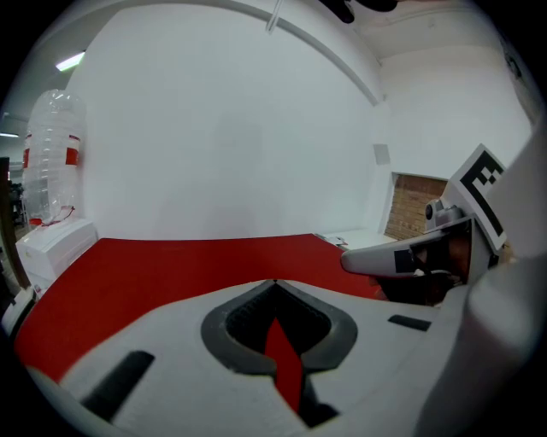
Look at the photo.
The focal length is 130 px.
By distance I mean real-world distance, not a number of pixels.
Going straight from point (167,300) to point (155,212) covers 362 mm.
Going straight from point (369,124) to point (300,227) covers 1223 mm.
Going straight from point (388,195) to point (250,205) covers 1400 mm.
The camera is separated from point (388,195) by 1070 mm.
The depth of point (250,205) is 595 mm.
